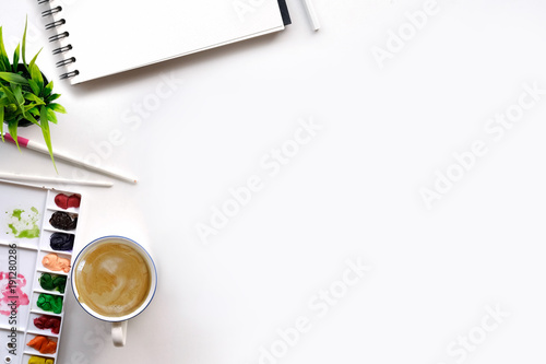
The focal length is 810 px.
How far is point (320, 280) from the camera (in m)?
0.84
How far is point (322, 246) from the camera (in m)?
0.84
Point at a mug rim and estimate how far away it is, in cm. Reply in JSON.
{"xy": [121, 317], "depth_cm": 79.0}
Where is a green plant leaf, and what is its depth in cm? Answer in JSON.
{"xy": [46, 132], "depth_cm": 76.0}
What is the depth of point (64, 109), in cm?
79.4
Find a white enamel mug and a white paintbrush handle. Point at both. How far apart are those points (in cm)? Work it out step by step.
White enamel mug: pixel (125, 318), depth ≈ 78.7 cm
White paintbrush handle: pixel (68, 157), depth ≈ 81.2 cm
Offset across the image ≈ 16.8 cm
Depth offset = 81.2 - 78.7 = 2.5 cm
Straight-line distance = sqrt(offset across the image^2 + depth offset^2) = sqrt(16.8^2 + 2.5^2) = 17.0 cm
